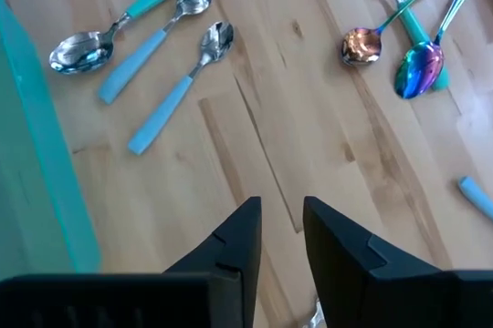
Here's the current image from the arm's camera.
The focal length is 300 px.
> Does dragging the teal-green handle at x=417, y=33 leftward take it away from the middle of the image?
no
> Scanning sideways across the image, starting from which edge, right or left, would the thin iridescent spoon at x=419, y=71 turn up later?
left
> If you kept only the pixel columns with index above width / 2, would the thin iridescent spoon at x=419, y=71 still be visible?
yes
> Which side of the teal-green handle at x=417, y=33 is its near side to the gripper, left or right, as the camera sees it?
left
